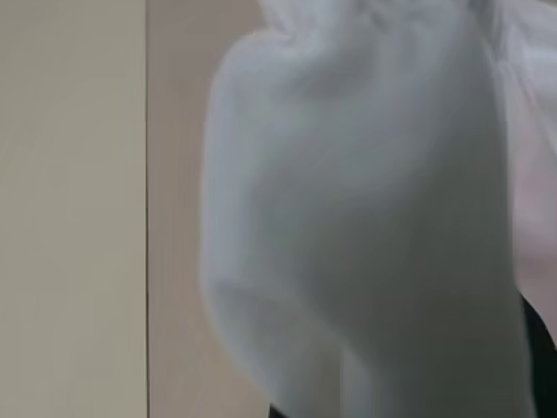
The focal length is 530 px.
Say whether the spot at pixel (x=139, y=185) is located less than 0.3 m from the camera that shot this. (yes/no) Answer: No
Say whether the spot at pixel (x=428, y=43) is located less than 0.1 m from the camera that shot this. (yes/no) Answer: Yes
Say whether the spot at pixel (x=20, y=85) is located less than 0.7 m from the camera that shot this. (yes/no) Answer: Yes
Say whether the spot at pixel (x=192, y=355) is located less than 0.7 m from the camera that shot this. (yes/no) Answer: Yes
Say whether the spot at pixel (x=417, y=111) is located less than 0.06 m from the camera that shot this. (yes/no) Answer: No
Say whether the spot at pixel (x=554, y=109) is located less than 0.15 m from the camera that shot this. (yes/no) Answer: No
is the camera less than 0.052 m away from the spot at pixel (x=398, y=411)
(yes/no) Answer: No
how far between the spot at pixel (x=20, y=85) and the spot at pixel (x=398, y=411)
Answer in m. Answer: 0.508 m
